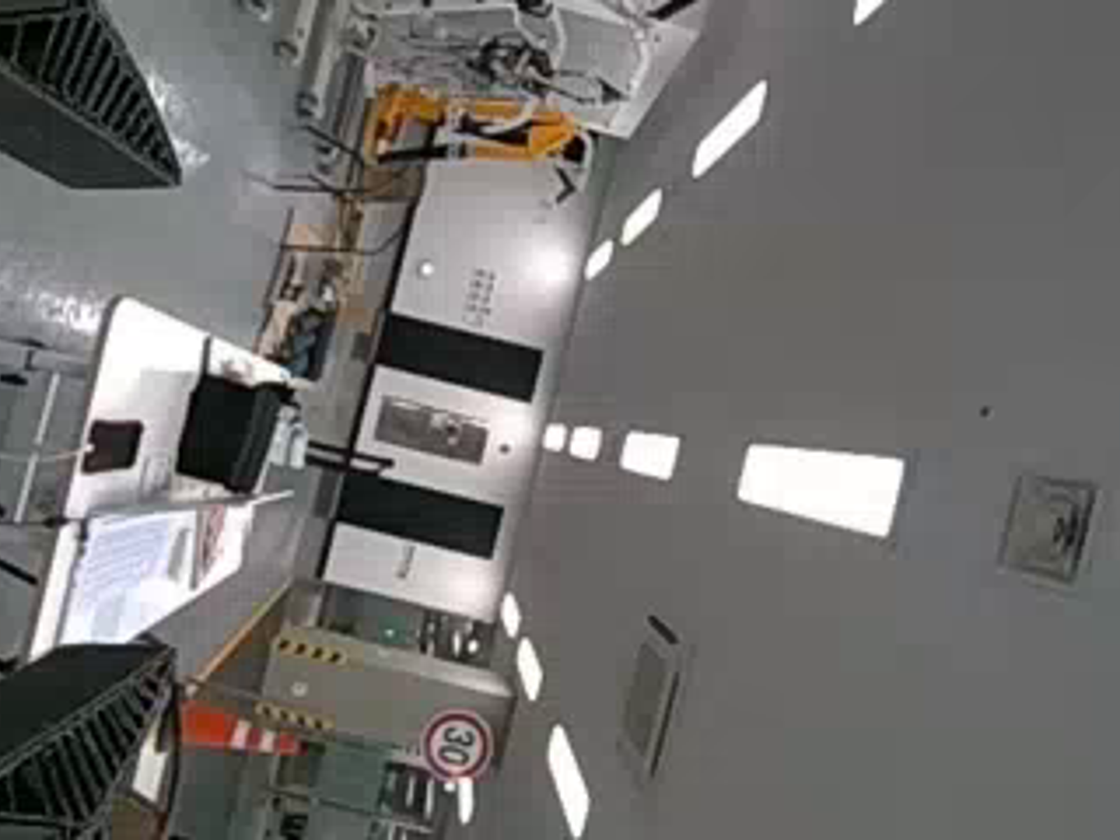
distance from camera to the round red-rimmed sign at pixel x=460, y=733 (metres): 5.195
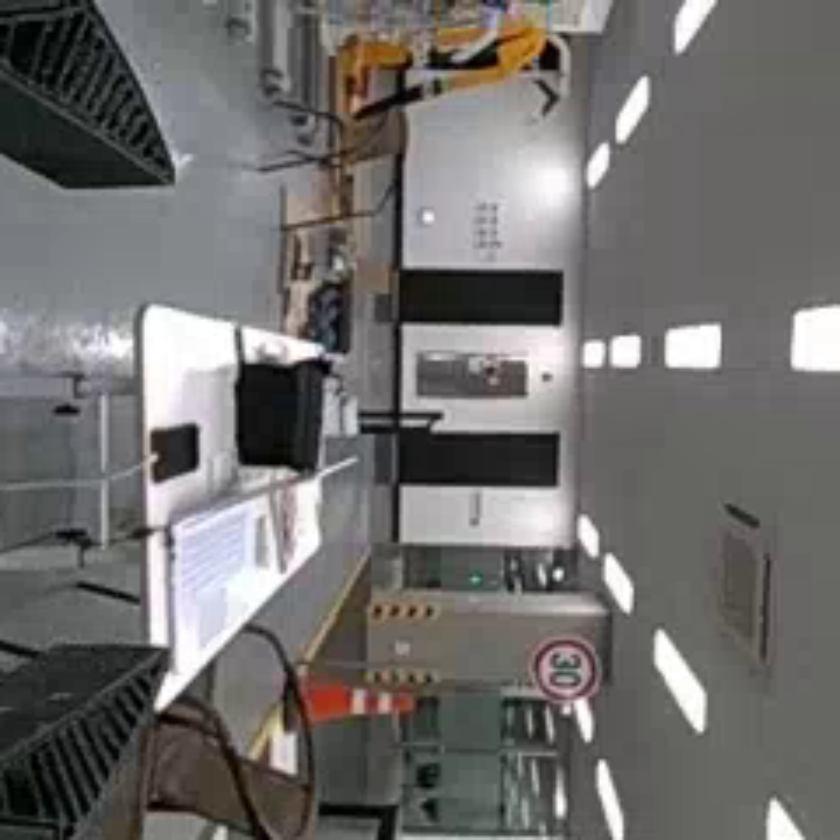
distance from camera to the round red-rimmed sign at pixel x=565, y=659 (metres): 5.284
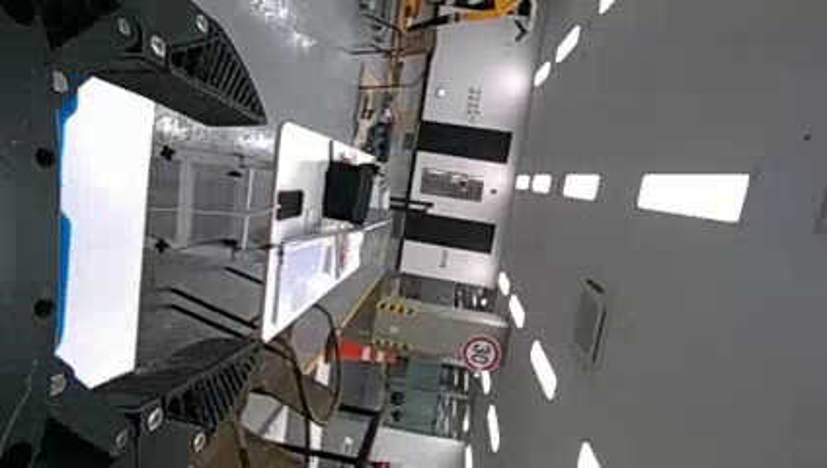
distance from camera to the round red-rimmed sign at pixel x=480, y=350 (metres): 5.343
